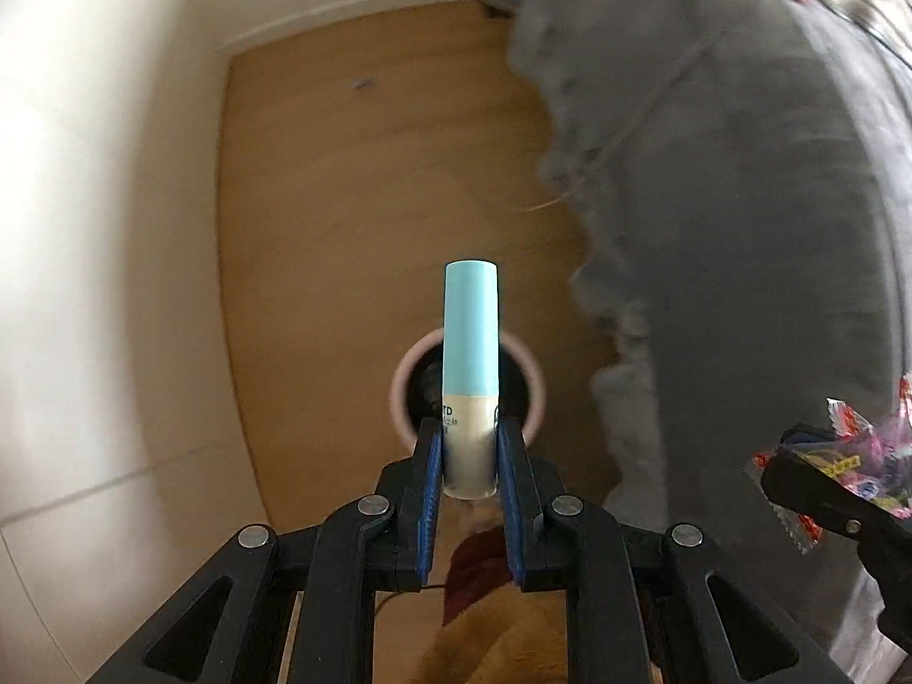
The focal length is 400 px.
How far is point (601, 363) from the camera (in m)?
0.66
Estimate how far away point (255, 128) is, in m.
0.70
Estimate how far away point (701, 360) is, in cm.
30.2
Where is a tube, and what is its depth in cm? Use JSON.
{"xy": [471, 357], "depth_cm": 11.3}
